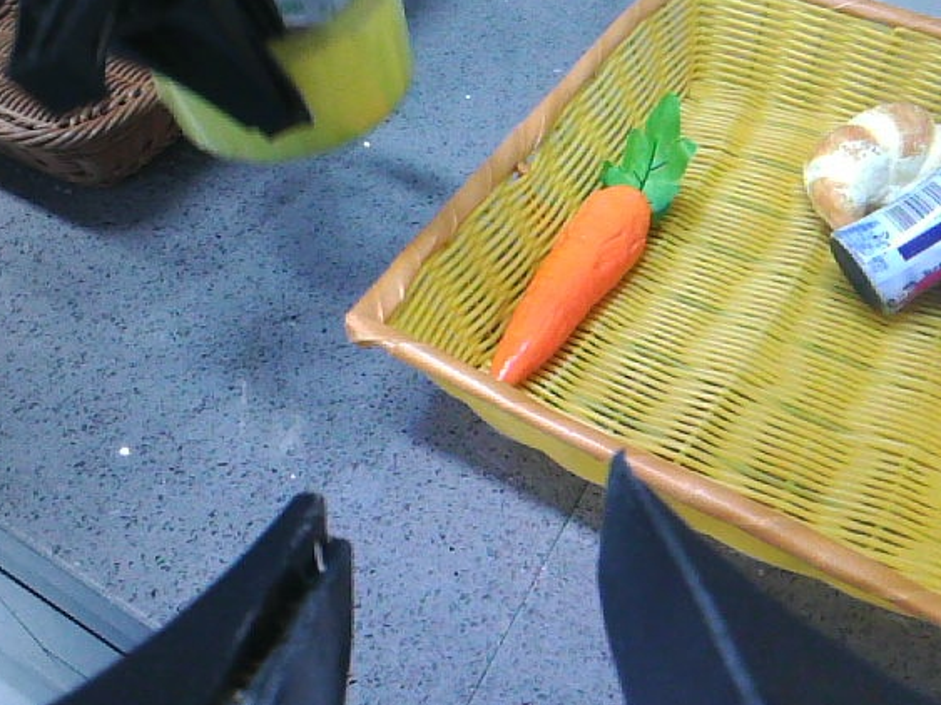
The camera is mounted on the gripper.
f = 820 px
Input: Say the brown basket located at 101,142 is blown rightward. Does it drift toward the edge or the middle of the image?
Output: the middle
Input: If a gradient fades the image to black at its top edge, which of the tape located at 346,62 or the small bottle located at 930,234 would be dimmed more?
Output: the tape
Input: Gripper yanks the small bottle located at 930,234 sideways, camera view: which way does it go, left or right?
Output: left
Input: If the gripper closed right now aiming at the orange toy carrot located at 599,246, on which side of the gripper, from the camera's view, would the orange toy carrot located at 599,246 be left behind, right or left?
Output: right
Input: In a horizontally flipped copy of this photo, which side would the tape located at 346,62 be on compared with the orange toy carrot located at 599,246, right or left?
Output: right
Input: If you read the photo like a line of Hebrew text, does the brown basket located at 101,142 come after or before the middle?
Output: after
